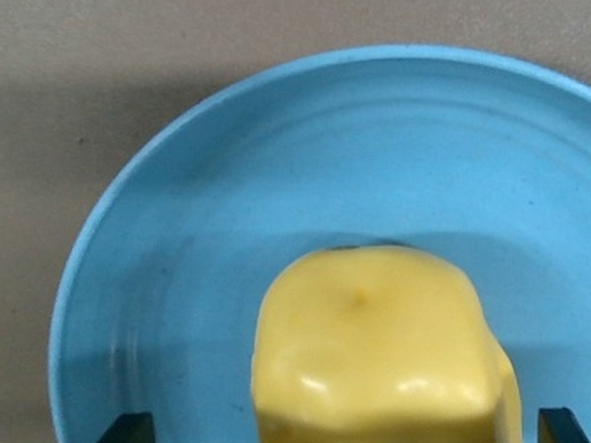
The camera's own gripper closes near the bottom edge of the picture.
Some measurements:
Question: What lateral offset separates the potato @ 384,423 from the gripper's fingertips? Use a full sentence.
Answer: Laterally, the potato @ 384,423 lies away from the gripper tips by 0.009 meters to the right.

